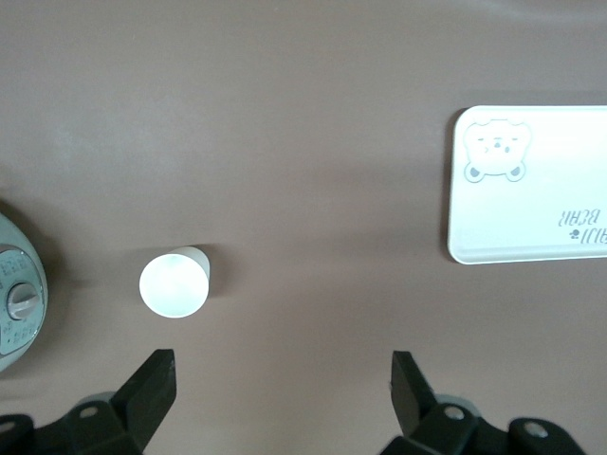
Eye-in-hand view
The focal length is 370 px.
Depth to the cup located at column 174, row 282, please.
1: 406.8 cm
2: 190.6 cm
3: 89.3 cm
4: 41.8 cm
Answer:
4
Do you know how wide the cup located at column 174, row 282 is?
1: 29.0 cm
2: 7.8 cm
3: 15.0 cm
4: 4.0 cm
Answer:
2
